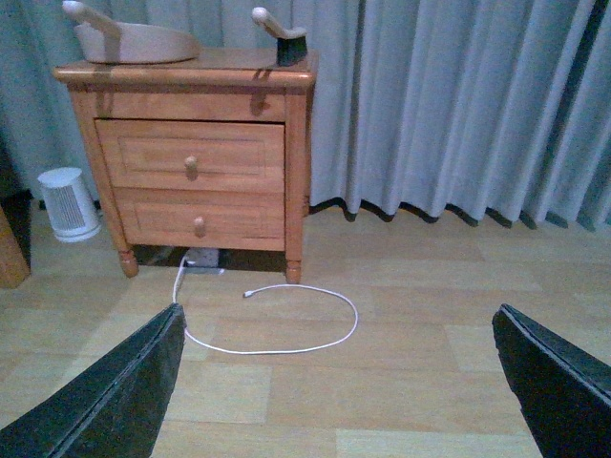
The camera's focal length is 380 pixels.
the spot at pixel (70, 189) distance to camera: 104 cm
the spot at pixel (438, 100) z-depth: 96 cm
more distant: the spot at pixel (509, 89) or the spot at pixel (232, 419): the spot at pixel (509, 89)
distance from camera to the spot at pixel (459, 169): 104 cm
